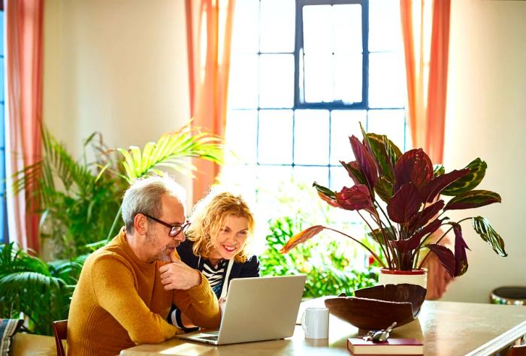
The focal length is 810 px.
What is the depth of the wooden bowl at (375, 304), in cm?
289.6
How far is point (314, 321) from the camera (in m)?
2.885
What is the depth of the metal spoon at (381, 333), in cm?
265.6
